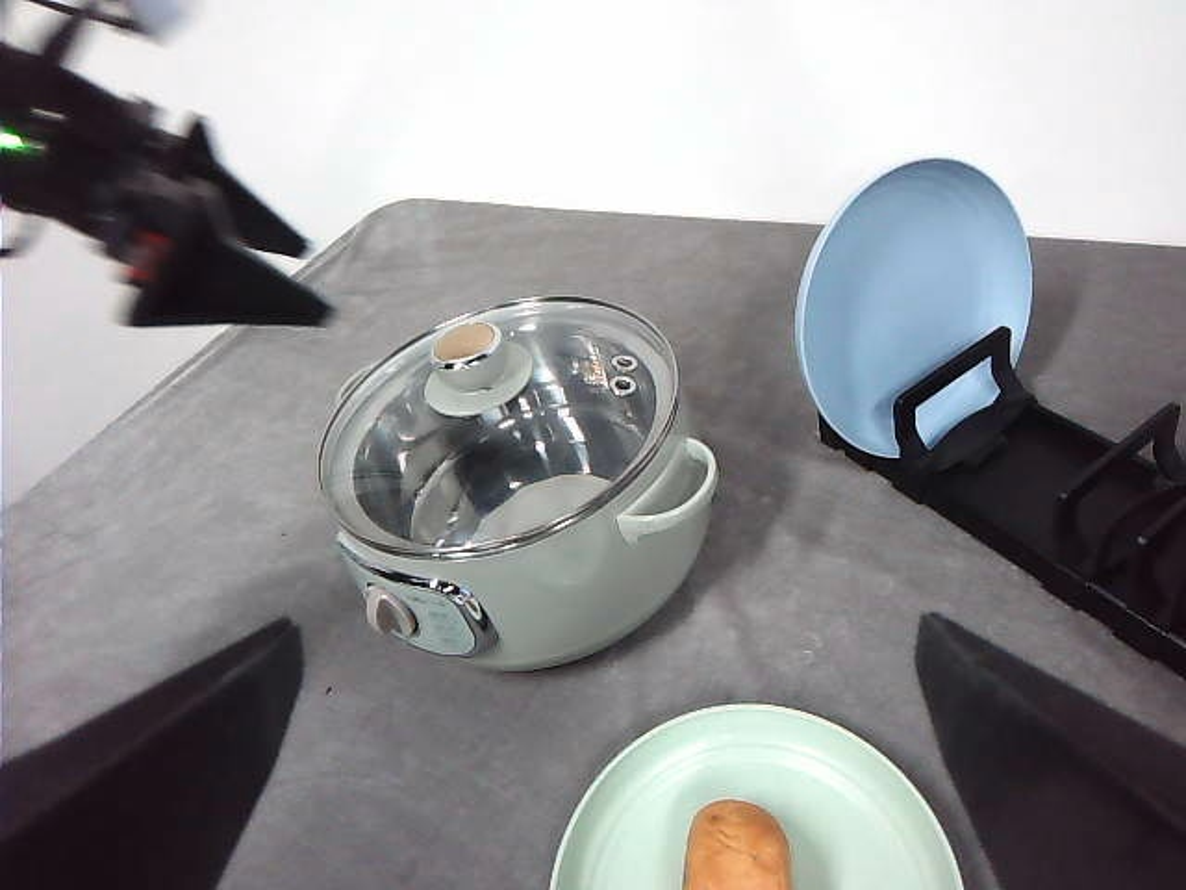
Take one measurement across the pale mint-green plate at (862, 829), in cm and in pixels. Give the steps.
Actual size ≈ 17.4 cm
Edge pixels: (584, 797), (920, 797)
Size in the image = 920 - 584 = 336 px
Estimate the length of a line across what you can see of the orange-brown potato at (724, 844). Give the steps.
Actual size ≈ 4.8 cm
Edge pixels: (688, 844), (788, 844)
Size in the image = 788 - 688 = 100 px
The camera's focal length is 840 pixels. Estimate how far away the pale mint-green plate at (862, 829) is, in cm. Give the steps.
Depth = focal length * actual size / size in the image = 840 * 17.4 / 336 = 43.5 cm
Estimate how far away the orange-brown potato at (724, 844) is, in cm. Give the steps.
Depth = focal length * actual size / size in the image = 840 * 4.8 / 100 = 40.3 cm
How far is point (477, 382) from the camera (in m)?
0.502
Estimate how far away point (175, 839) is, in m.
0.086
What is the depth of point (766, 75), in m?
0.802
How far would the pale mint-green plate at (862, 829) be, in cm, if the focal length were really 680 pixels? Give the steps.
Depth = focal length * actual size / size in the image = 680 * 17.4 / 336 = 35.2 cm
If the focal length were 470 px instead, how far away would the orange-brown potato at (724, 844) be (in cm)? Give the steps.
Depth = focal length * actual size / size in the image = 470 * 4.8 / 100 = 22.6 cm
